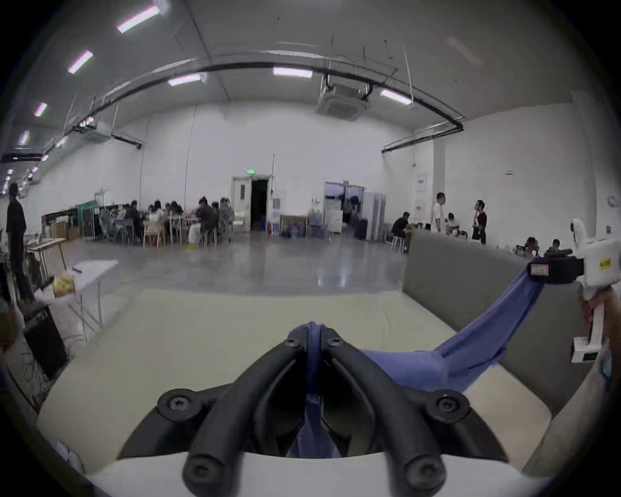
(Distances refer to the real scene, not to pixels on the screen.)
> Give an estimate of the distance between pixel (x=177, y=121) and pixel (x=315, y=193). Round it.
661cm
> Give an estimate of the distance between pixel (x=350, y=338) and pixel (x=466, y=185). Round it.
763cm
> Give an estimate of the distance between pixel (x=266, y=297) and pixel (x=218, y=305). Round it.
32cm
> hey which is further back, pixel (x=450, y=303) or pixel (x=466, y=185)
pixel (x=466, y=185)
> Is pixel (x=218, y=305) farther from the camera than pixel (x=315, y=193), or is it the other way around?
pixel (x=315, y=193)
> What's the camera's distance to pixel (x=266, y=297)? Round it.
117cm
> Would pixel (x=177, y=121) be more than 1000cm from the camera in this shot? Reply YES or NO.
NO
